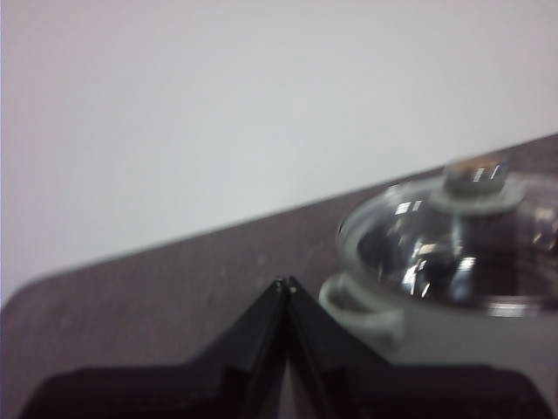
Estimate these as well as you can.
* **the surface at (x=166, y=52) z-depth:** 68.8 cm
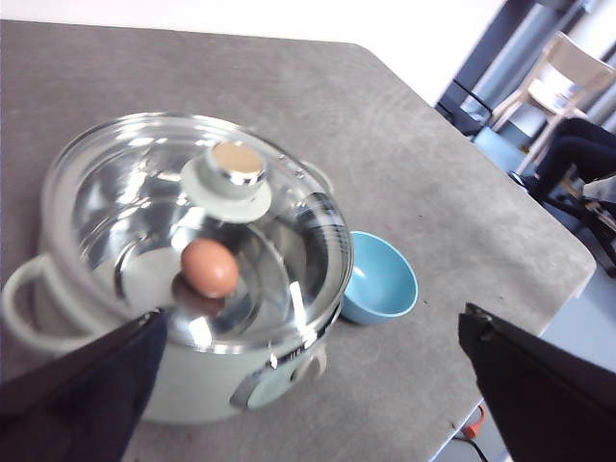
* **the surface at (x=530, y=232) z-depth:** 83.3 cm
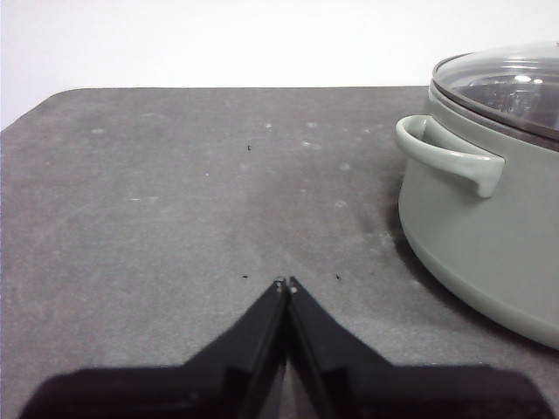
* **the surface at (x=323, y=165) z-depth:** 46.9 cm
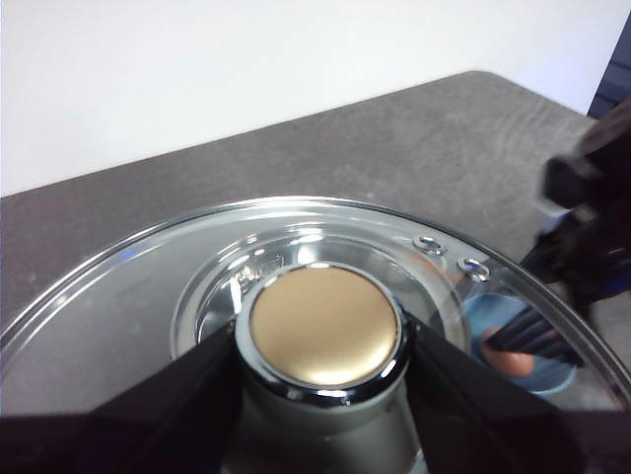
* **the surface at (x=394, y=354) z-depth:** 9.9 cm
